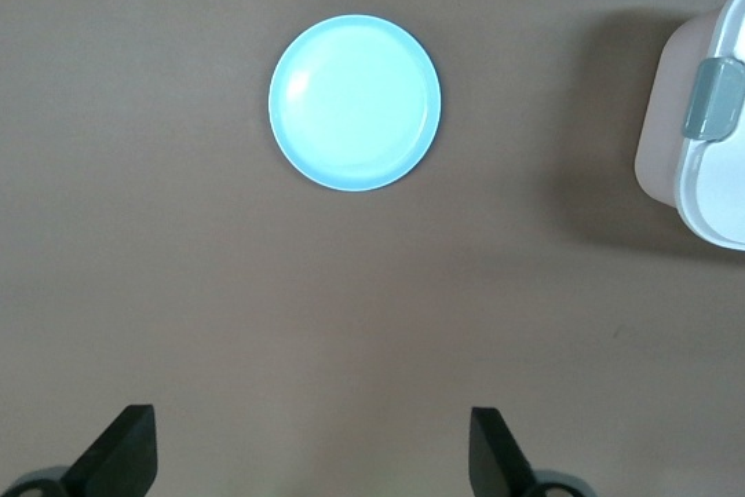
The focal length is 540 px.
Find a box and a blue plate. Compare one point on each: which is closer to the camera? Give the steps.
Box: at (734, 134), depth ~ 43.6 cm
Blue plate: at (355, 102), depth ~ 58.5 cm
Comparison: 43.6 < 58.5
Closer: box
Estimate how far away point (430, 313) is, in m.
0.64
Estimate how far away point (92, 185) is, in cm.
62.5
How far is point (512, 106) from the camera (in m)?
0.59
